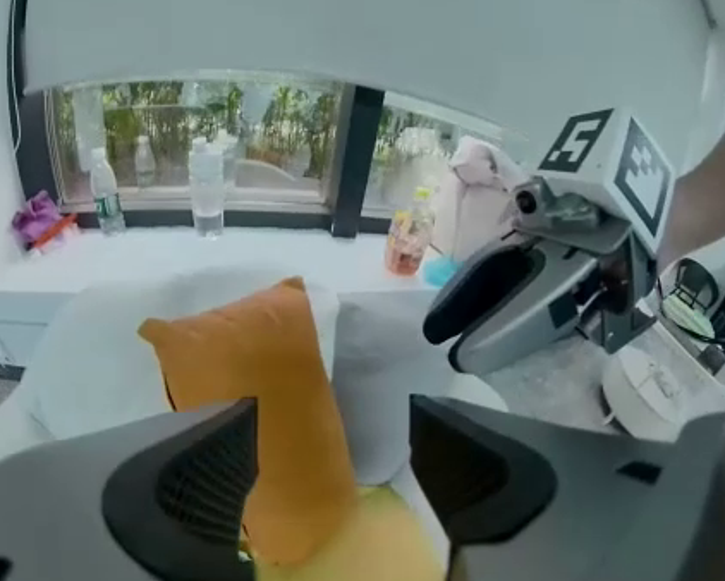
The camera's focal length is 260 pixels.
depth from camera for the cushion near (249, 368)
Tell me briefly.
Answer: I'd estimate 235 mm.
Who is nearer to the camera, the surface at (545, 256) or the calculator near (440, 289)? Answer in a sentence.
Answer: I'd need a view that shows the calculator, and this one doesn't.
